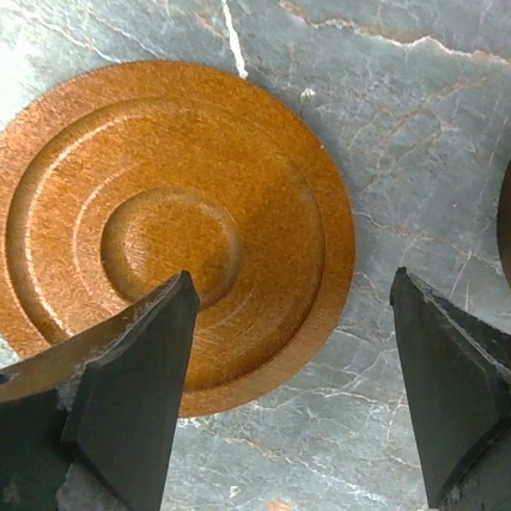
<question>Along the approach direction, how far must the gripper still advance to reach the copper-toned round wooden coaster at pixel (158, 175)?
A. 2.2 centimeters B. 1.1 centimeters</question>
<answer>A</answer>
